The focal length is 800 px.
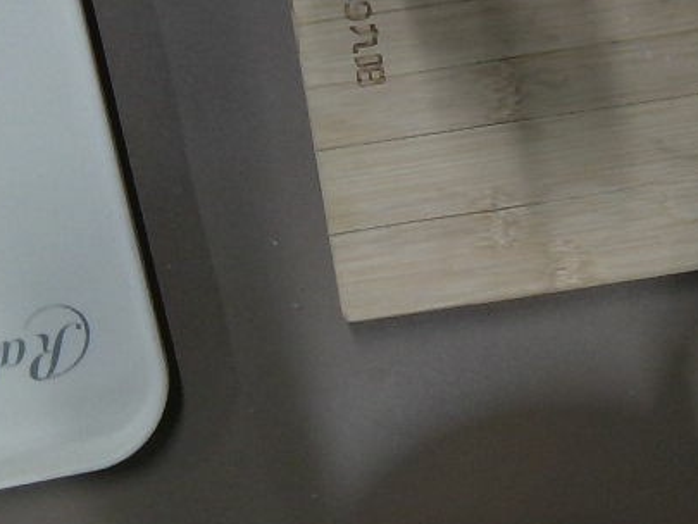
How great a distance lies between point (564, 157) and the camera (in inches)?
11.04

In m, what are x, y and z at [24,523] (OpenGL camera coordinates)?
(-0.128, -0.104, -0.333)

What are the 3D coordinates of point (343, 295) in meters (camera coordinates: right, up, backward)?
(-0.002, -0.012, -0.294)

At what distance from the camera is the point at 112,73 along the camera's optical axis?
30.6 centimetres

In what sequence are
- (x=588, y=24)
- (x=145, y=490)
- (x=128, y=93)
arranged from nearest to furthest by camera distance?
(x=588, y=24), (x=128, y=93), (x=145, y=490)

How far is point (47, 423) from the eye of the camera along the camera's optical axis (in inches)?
12.83

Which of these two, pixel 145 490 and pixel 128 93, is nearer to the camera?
pixel 128 93

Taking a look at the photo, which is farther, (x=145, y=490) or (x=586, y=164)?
(x=145, y=490)

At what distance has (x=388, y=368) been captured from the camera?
0.313 m

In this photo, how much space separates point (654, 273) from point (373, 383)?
11.5 centimetres

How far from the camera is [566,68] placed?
0.276 metres

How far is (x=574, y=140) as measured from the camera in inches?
11.00

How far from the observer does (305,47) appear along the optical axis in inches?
11.11

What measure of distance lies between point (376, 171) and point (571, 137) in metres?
0.071

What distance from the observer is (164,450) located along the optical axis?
0.324 metres

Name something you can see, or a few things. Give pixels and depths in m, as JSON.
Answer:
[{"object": "bamboo board", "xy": [557, 126], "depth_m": 0.279}]

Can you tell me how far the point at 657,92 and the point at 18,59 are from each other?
23.5cm

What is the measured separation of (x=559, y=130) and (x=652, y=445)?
0.132 m
